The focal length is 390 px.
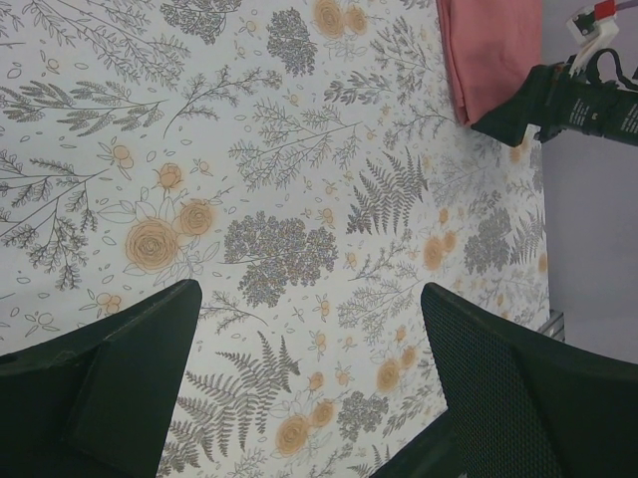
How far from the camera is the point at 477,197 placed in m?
0.59

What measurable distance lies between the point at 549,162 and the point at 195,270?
2.356 feet

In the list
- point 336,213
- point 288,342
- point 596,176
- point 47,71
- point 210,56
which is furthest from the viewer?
point 596,176

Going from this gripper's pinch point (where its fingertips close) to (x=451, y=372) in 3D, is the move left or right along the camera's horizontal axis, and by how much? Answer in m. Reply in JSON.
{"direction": "right", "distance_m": 0.043}

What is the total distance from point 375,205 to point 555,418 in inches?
15.53

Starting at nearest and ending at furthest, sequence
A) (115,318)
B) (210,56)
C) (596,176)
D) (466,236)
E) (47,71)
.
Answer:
(115,318) < (47,71) < (210,56) < (466,236) < (596,176)

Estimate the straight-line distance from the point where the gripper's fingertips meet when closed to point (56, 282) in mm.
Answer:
205

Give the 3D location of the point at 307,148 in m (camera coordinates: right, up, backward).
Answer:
(-0.004, 0.093, -0.388)

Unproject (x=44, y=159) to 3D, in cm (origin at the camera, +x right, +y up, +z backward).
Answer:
(-17.6, 5.5, -25.5)

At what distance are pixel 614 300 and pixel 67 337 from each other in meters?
0.91

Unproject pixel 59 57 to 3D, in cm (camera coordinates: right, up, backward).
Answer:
(-16.7, 12.3, -25.7)

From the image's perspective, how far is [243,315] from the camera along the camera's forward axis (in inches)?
13.86

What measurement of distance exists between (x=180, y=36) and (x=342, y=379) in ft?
1.20

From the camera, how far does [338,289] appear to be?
16.66 inches

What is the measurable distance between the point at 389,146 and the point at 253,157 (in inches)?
7.33

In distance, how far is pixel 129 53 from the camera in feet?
0.93

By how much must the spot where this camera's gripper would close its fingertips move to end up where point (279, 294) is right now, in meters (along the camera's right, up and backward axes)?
(-0.029, -0.032, -0.226)

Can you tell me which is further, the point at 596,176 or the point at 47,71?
the point at 596,176

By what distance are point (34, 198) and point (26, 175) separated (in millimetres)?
15

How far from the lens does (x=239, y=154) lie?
34.3 centimetres

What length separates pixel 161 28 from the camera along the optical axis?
29.7cm

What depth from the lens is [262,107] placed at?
0.35 meters

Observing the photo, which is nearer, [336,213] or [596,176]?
[336,213]

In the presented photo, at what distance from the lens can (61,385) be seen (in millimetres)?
69

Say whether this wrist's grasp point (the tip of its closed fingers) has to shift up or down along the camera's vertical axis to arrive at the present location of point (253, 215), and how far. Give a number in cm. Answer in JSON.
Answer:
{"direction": "up", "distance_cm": 4.2}

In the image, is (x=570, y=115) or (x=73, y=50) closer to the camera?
(x=73, y=50)

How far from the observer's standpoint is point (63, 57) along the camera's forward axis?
0.848ft
